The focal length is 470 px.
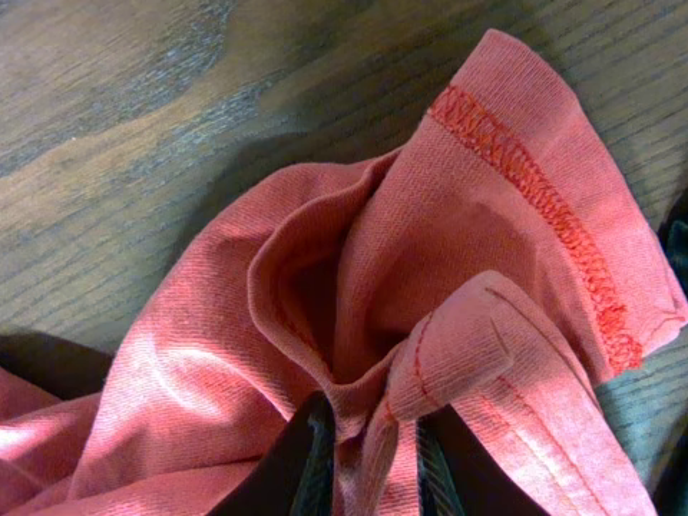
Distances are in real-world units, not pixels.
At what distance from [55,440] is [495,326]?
0.139 metres

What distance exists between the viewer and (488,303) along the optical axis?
3.44 inches

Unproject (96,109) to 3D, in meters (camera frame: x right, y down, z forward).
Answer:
(-0.064, -0.038, 0.123)

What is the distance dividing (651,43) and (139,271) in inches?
5.76

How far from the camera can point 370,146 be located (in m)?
0.118

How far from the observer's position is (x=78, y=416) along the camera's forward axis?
0.146 meters

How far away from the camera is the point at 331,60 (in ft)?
0.366

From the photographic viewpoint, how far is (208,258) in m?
0.110

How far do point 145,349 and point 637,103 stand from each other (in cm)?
13.1

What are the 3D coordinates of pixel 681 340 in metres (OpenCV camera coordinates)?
(0.098, 0.024, 0.128)

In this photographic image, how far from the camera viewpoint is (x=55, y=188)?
13.4 cm

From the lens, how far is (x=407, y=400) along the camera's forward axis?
3.27 inches

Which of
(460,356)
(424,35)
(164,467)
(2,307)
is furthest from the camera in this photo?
(2,307)

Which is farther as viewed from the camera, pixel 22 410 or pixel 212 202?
pixel 22 410

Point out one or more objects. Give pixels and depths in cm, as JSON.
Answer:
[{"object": "stitched hem", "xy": [533, 187], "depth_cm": 9.6}]

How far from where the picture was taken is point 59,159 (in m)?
0.130
